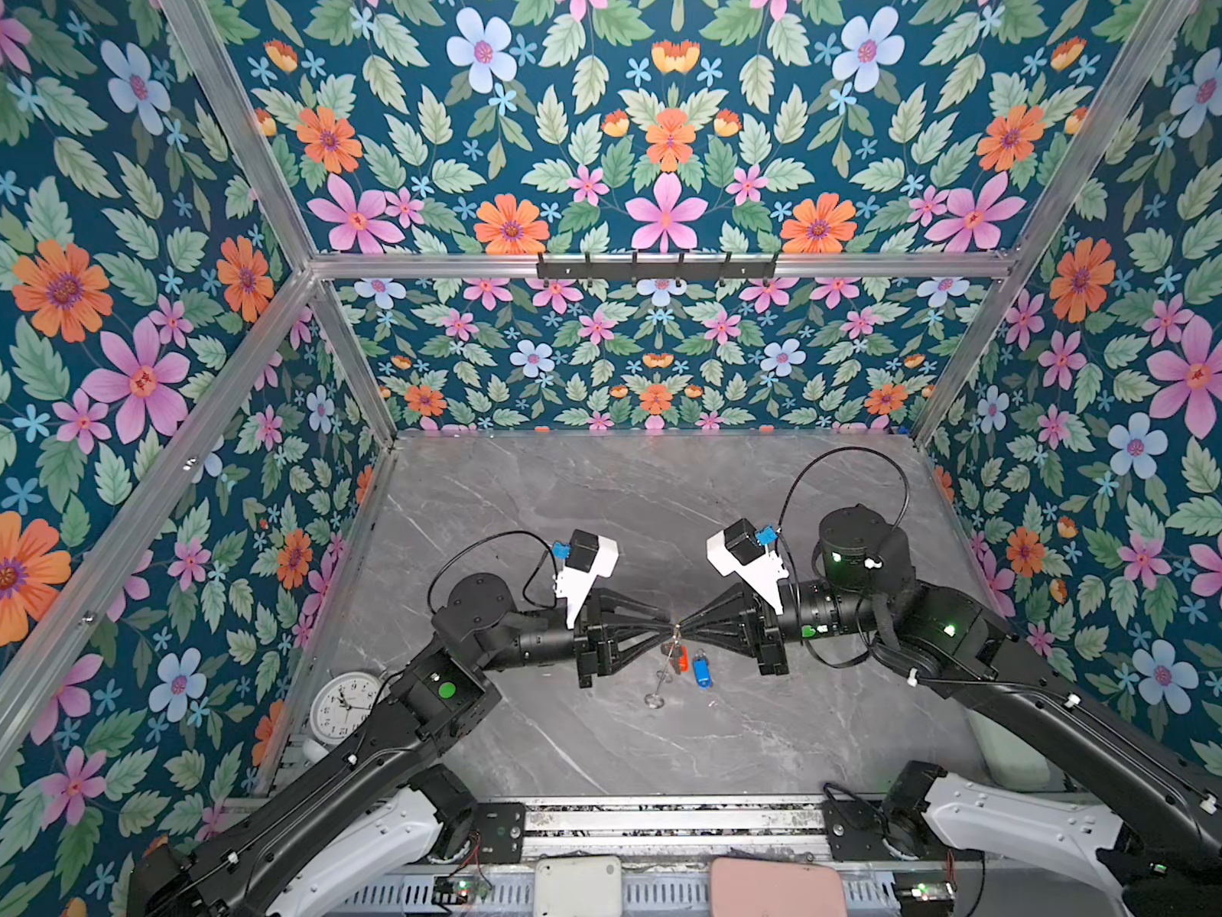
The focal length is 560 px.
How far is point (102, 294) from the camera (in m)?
0.607
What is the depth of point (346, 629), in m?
0.953
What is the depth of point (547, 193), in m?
0.869
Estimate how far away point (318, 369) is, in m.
1.021
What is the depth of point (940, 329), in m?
1.074
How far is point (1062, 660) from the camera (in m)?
0.884
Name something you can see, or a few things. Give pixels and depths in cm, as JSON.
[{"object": "white alarm clock", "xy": [344, 700], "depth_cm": 83.1}, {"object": "pink plastic box", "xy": [733, 882], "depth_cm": 70.2}, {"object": "white plastic box", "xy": [559, 882], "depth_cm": 70.5}]
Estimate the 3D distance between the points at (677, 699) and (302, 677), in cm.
63.3
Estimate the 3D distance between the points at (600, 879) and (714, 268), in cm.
91.1
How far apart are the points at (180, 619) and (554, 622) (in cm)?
52.1
